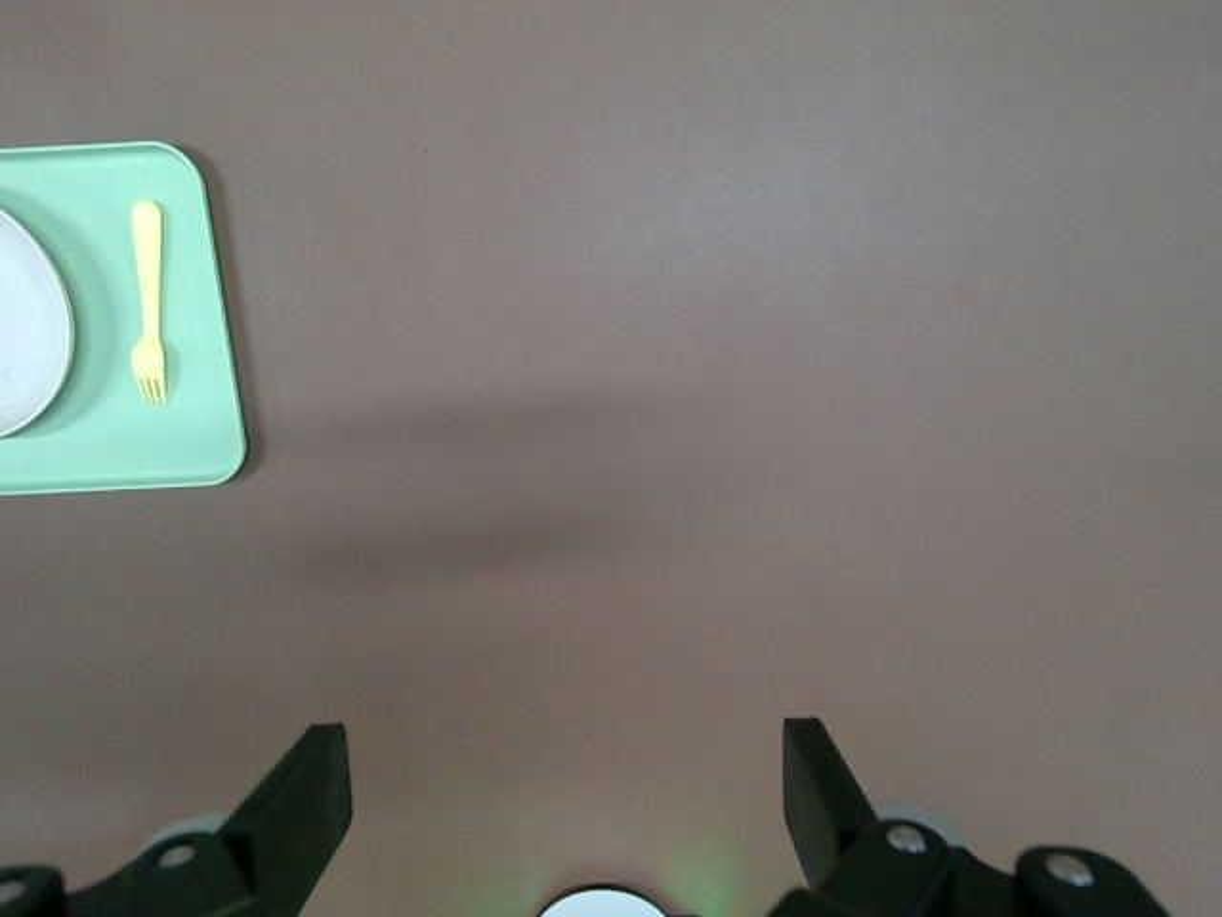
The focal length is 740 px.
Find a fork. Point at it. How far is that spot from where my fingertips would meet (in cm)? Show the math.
Where the fingertips would meet: pixel (567, 730), depth ≈ 16.4 cm
Fork: pixel (147, 302), depth ≈ 57.5 cm
Ahead = object depth - fingertip depth = 57.5 - 16.4 = 41.1 cm
Right of the fingertips ≈ -35.7 cm
Down from the fingertips ≈ -18.4 cm
Distance = sqrt(ahead^2 + right^2 + down^2) = sqrt(41.1^2 + (-35.7)^2 + (-18.4)^2) = 57.5 cm
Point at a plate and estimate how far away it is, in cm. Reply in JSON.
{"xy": [23, 325], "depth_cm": 58.5}
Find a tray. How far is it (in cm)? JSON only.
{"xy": [115, 411], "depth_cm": 60.1}
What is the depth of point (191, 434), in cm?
60.3
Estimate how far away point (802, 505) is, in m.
0.603
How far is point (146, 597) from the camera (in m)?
0.642
